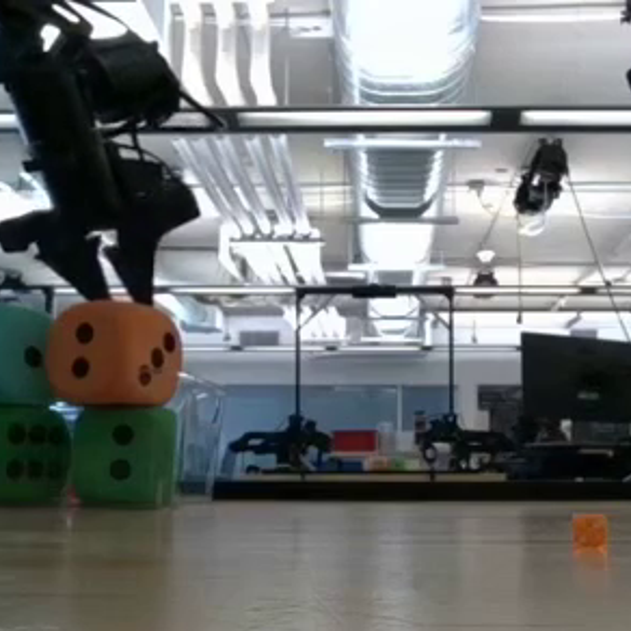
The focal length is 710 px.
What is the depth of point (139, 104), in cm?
59.5
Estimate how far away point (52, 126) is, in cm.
54.6
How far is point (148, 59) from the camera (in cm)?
59.3
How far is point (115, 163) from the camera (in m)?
0.595
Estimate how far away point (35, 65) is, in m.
0.530
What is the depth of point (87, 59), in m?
0.577
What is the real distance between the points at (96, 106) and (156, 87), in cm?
5.3
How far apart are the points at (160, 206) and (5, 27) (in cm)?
16.7
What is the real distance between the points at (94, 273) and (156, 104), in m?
0.159
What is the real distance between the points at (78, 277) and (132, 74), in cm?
17.8
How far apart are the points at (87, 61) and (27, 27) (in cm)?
4.9
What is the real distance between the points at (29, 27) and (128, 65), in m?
0.076
